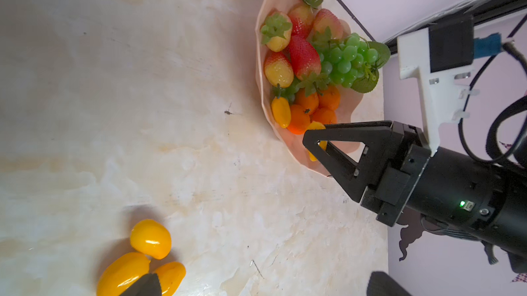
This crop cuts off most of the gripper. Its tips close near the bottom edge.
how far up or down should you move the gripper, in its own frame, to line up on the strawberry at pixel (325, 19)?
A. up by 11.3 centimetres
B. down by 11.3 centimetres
A
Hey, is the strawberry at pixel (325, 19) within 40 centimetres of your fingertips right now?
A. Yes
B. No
A
